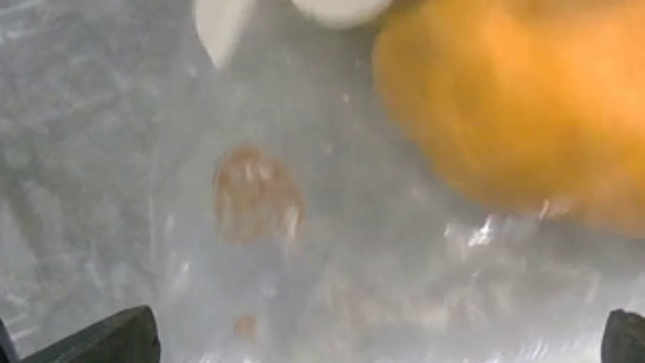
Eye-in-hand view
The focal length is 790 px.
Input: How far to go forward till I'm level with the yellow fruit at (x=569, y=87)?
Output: 4.1 cm.
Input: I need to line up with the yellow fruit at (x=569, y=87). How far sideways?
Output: Right 3.8 cm.
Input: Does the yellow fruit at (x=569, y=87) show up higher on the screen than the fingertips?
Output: Yes.
